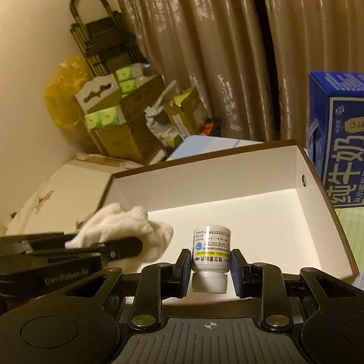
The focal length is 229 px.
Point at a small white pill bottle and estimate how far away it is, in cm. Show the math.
Location: (211, 248)
Edge pixels: (208, 293), (212, 224)
Size in the image = sqrt((212 - 208)^2 + (293 - 224)^2) = 69 px
Actual size: about 4.1 cm
Depth = focal length * actual size / size in the image = 229 * 4.1 / 69 = 13.6 cm
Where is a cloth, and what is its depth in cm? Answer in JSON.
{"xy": [125, 227], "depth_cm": 19.3}
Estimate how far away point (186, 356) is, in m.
0.044
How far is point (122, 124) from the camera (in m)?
1.028
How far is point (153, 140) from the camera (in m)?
1.211
